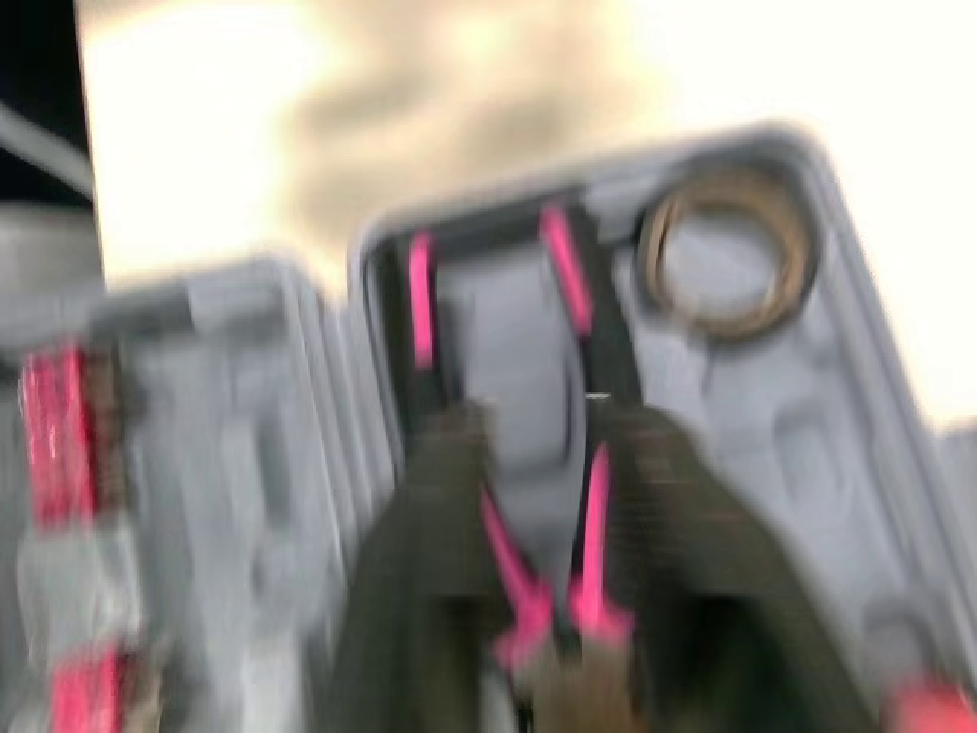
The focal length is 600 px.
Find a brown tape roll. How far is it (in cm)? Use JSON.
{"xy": [741, 190], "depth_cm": 14.9}
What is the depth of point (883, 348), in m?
0.14
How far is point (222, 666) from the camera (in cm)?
15.2
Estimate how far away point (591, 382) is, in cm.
14.0
